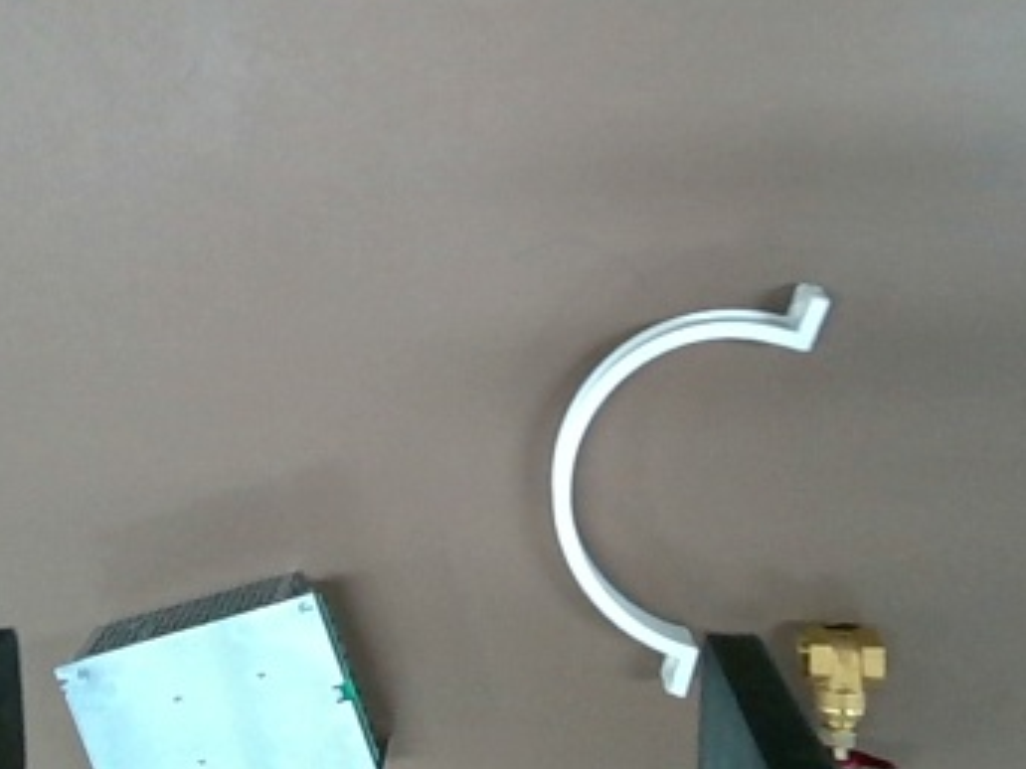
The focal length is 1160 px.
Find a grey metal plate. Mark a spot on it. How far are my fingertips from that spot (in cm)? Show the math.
Where the fingertips would meet: at (360, 697), depth ≈ 16.4 cm
Grey metal plate: at (228, 710), depth ≈ 53.4 cm
Forward = object depth − fingertip depth = 53.4 − 16.4 = 37.0 cm
Right of the fingertips ≈ -8.5 cm
Down from the fingertips ≈ 14.7 cm
Straight-line distance = √(forward² + right² + down²) = √(37.0² + (-8.5)² + 14.7²) = 40.7 cm
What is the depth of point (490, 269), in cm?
54.0
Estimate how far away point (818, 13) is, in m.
0.517
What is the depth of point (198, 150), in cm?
54.1
